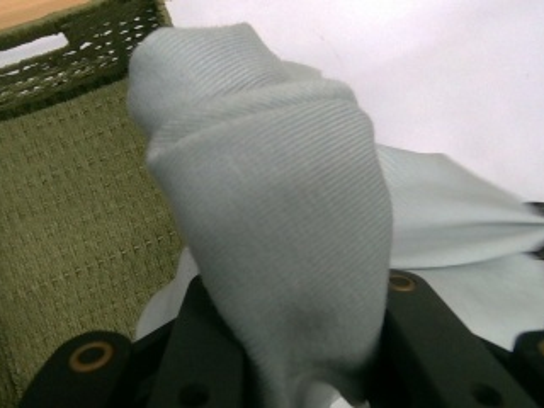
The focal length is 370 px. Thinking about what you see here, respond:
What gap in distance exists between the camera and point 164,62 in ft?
0.216

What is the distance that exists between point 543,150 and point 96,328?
21.73 inches

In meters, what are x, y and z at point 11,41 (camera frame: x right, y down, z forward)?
(-0.208, -0.130, 0.280)

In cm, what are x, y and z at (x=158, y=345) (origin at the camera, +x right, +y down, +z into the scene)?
(-2.3, 2.9, 7.4)

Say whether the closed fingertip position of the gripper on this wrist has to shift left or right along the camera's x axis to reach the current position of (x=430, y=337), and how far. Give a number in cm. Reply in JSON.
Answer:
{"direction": "right", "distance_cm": 2.4}

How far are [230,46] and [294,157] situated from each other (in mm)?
26

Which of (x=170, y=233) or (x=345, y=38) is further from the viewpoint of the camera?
(x=345, y=38)

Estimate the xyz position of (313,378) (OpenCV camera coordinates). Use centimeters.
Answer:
(0.8, 3.4, 7.1)

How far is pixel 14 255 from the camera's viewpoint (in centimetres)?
35.4

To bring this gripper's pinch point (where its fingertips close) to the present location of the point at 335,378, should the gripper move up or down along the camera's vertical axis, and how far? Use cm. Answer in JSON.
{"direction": "down", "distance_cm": 2.7}

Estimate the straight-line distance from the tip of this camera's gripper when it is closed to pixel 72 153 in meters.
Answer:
0.337

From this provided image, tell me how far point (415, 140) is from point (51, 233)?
41.2 centimetres

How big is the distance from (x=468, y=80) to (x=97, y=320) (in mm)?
500

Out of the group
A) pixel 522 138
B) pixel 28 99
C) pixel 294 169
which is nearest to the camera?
pixel 294 169

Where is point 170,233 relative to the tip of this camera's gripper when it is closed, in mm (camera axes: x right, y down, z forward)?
(-109, 24, 266)

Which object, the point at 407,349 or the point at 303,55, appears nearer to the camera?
the point at 407,349

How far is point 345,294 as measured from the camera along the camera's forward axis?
65 mm

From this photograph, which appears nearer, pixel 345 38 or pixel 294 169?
pixel 294 169

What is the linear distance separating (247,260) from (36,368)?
0.399 m

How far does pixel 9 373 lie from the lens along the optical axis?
34.1 centimetres

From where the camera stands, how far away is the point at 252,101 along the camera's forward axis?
0.062m

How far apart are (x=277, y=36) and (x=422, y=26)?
0.178 m

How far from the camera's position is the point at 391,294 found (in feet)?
0.253

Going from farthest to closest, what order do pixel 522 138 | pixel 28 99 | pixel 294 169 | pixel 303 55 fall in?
pixel 522 138 → pixel 303 55 → pixel 28 99 → pixel 294 169

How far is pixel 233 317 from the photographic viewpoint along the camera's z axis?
0.217 ft

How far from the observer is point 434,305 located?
0.074m

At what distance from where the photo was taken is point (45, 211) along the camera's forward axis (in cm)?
36.2
